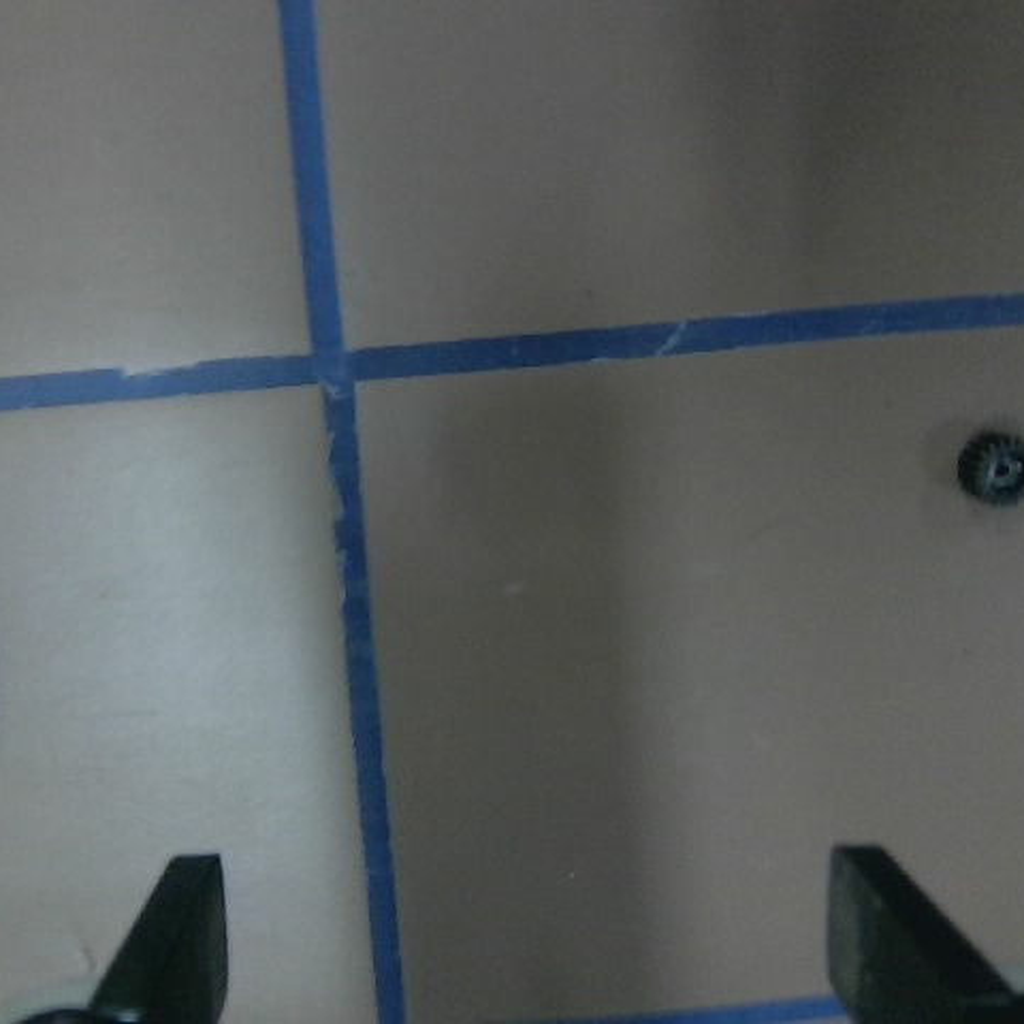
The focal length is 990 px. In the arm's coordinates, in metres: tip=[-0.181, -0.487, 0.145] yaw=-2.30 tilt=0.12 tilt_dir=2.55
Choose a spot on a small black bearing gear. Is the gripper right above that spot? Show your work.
Small black bearing gear: at (999, 464)
Going straight down, the gripper lands at: (473, 586)
Gap right in the picture: about 0.163 m
Gap up in the picture: about 0.038 m
Picture right, in the arm's axes = (cos(yaw), sin(yaw)) = (cos(-2.30), sin(-2.30)) = (-0.666, -0.746)
Picture up, in the arm's axes = (-sin(yaw), cos(yaw)) = (0.746, -0.666)
Move = gap right * picture right + gap up * picture up = 0.163 * (-0.666, -0.746) + 0.038 * (0.746, -0.666) = (-0.080, -0.147) m
Target = tip + move = (-0.181, -0.487) + (-0.080, -0.147) = (-0.261, -0.634) m
Distance to move = sqrt((-0.080)^2 + (-0.147)^2) = 0.167 m
Lined up (within 0.02 m)? 0.167 >= 0.02, so no
